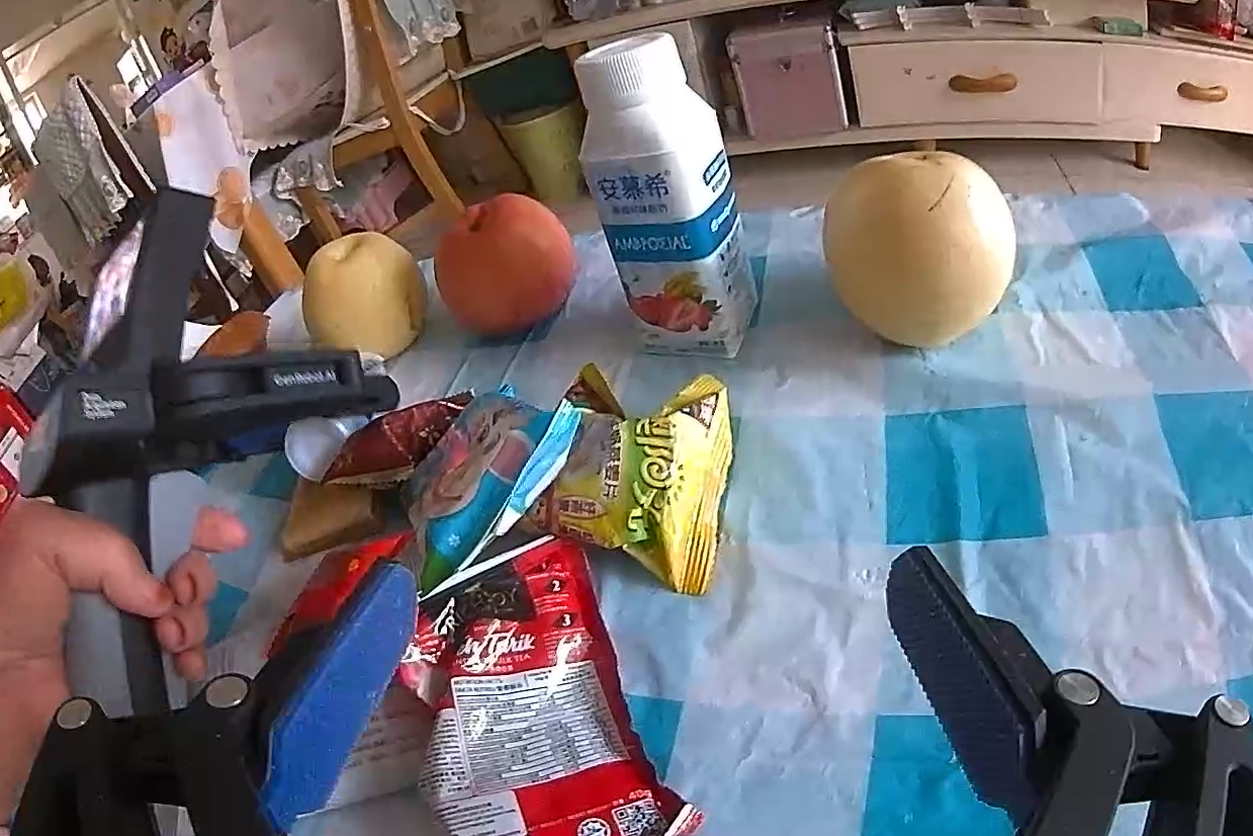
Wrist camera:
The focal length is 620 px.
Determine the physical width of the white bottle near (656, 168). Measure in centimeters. 5.4
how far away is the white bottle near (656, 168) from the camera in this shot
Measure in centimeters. 21.5
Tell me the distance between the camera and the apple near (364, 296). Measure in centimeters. 32.0
